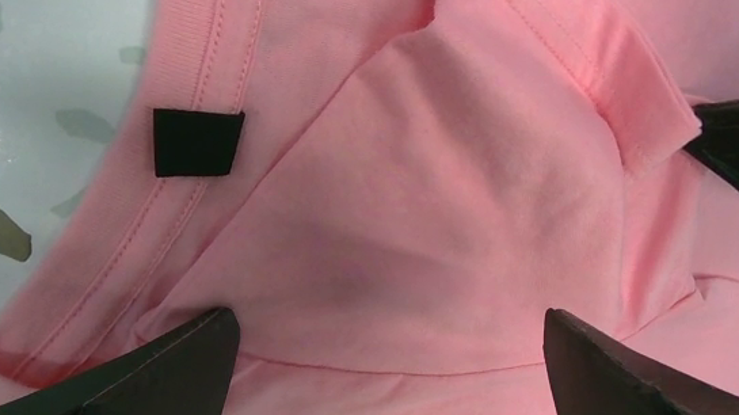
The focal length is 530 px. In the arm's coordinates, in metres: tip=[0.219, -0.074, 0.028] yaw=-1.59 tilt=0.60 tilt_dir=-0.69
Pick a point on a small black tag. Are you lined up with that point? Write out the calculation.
Small black tag: at (195, 143)
Spot straight below the gripper: (365, 290)
Offset right in the picture ~ -0.043 m
Offset up in the picture ~ 0.051 m
Picture right, in the arm's axes = (cos(yaw), sin(yaw)) = (cos(-1.59), sin(-1.59)) = (-0.019, -1.000)
Picture up, in the arm's axes = (-sin(yaw), cos(yaw)) = (1.000, -0.019)
Move = offset right * picture right + offset up * picture up = -0.043 * (-0.019, -1.000) + 0.051 * (1.000, -0.019) = (0.052, 0.042) m
New position = tip + move = (0.219, -0.074) + (0.052, 0.042) = (0.271, -0.032) m
Length of the move = sqrt(0.052**2 + 0.042**2) = 0.067 m
Lined up (within 0.02 m)? 0.067 >= 0.02, so no
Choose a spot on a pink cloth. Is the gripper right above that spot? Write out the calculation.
Pink cloth: at (460, 77)
Spot straight below the gripper: (365, 290)
Offset right in the picture ~ 0.026 m
Offset up in the picture ~ 0.064 m
Picture right, in the arm's axes = (cos(yaw), sin(yaw)) = (cos(-1.59), sin(-1.59)) = (-0.019, -1.000)
Picture up, in the arm's axes = (-sin(yaw), cos(yaw)) = (1.000, -0.019)
Move = offset right * picture right + offset up * picture up = 0.026 * (-0.019, -1.000) + 0.064 * (1.000, -0.019) = (0.064, -0.027) m
New position = tip + move = (0.219, -0.074) + (0.064, -0.027) = (0.283, -0.101) m
Length of the move = sqrt(0.064**2 + (-0.027)**2) = 0.069 m
Lined up (within 0.02 m)? 0.069 >= 0.02, so no
